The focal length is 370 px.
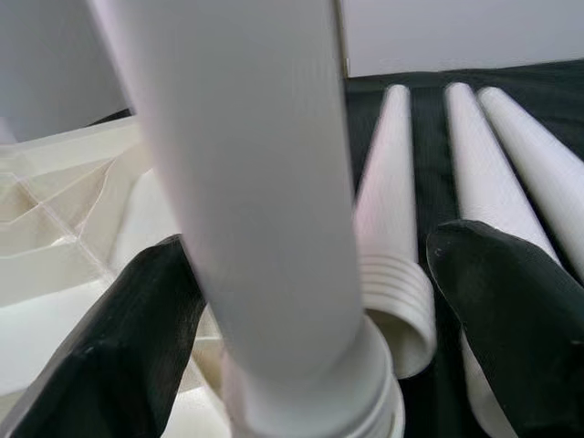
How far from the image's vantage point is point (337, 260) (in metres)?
0.06

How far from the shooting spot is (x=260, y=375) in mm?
78

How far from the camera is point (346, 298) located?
0.221 ft

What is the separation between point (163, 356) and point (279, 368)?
0.02m

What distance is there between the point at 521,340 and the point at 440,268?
0.03 metres

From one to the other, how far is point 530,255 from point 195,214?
62mm

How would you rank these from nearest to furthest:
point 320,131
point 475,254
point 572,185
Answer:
point 320,131 → point 475,254 → point 572,185

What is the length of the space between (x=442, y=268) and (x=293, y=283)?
0.05 meters

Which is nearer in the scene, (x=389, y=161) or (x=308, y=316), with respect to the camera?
(x=308, y=316)

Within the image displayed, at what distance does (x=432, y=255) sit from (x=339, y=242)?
0.05 meters

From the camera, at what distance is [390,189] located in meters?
0.21

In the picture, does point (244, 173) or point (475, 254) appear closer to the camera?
point (244, 173)

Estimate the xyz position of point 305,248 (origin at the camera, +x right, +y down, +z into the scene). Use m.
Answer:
(0.002, 0.006, 0.062)

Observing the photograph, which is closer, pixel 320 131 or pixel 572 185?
pixel 320 131

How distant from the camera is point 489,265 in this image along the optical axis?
0.243ft

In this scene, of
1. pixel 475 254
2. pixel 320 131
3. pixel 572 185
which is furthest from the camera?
pixel 572 185

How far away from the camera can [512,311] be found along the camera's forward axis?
2.58 inches

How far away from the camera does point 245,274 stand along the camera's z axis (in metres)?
0.06

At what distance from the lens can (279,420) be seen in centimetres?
8.0

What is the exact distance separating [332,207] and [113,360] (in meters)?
0.04

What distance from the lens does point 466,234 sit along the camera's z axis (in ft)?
0.28

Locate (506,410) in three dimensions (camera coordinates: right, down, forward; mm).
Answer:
(42, 38, 70)

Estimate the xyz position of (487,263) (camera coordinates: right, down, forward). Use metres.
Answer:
(0.040, 0.010, 0.075)
